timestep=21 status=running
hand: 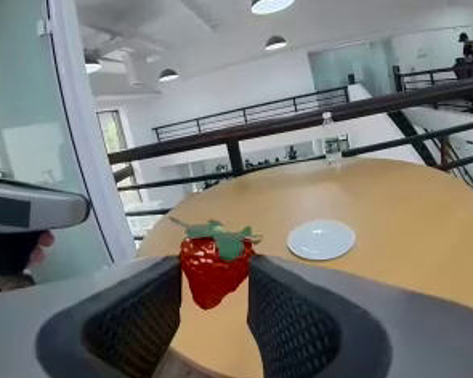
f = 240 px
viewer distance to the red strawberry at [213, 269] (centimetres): 11.3
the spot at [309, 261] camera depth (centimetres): 51.1
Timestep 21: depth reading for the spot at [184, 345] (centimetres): 37.0
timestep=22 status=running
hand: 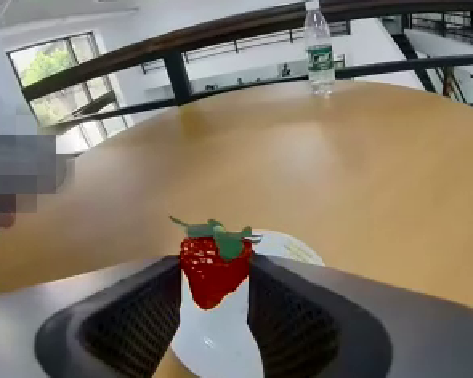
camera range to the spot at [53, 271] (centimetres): 28.7
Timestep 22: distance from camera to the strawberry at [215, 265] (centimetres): 11.4
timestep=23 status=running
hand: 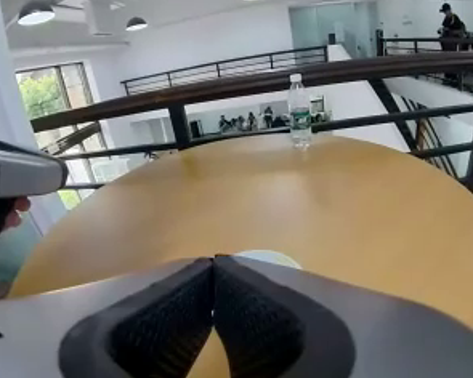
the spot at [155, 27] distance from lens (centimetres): 521.2
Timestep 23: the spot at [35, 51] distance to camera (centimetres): 314.2
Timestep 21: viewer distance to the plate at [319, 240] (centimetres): 56.1
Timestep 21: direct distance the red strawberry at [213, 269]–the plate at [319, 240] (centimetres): 49.9
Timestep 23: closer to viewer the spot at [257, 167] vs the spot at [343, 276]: spot at [343, 276]
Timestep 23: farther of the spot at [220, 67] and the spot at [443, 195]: spot at [220, 67]
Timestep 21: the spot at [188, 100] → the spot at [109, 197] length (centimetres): 598.5
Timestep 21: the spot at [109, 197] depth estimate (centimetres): 123.1
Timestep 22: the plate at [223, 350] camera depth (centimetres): 19.2
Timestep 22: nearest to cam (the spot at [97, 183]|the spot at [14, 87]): spot at [97, 183]
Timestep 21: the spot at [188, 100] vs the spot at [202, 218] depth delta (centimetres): 574.1
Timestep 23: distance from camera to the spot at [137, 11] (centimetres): 485.5
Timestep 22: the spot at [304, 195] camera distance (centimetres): 32.0
